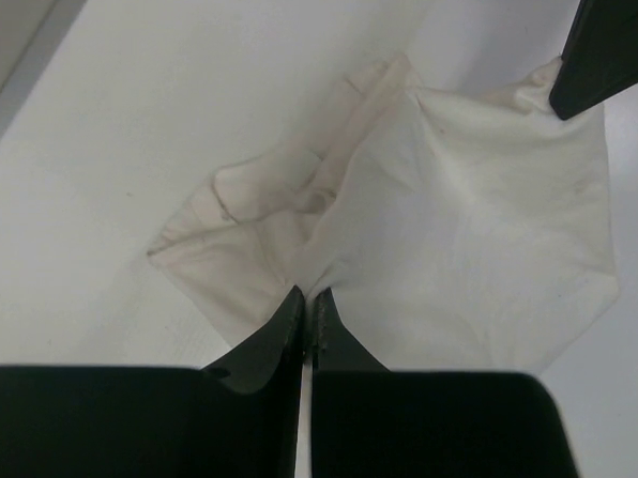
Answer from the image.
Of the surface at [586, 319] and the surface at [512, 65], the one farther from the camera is the surface at [512, 65].
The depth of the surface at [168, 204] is 321 mm.
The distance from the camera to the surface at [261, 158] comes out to 325 mm.
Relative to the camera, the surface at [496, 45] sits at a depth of 344 mm.
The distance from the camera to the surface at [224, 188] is 322 mm.
